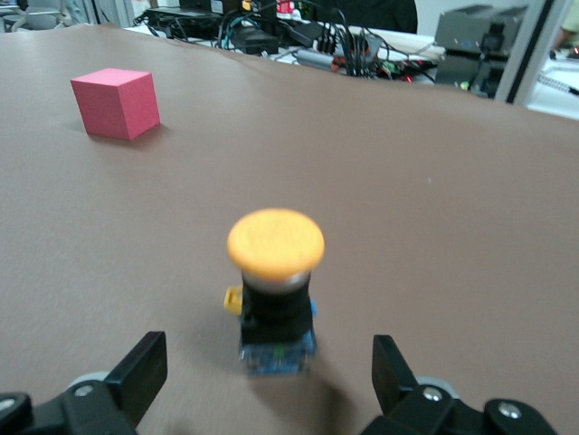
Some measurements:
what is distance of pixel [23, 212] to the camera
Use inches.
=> Looks like 10.7 in.
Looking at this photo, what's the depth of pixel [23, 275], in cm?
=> Around 21.8 cm.
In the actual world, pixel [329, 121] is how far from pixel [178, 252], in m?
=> Approximately 0.287 m.
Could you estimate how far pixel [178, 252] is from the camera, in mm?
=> Maybe 241 mm.
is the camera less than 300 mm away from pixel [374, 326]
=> yes
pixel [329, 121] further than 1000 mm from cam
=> no
